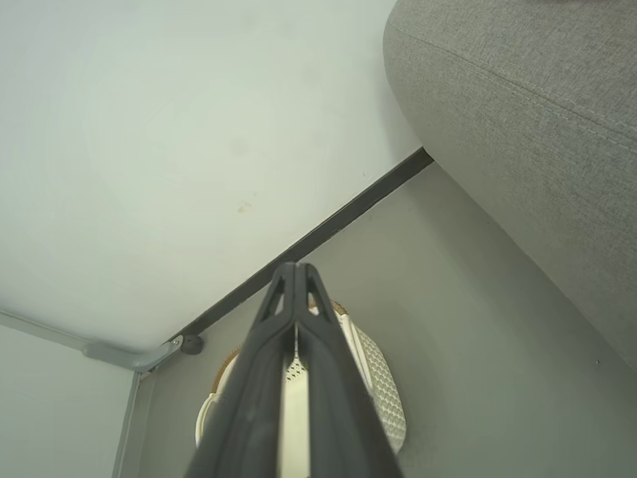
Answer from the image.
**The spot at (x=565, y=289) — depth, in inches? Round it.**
12

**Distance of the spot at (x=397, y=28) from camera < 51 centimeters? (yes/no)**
yes

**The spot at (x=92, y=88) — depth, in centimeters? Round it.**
51

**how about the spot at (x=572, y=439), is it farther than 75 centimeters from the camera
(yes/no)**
no

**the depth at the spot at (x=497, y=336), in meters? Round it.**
0.45

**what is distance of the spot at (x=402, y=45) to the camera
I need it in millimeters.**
391

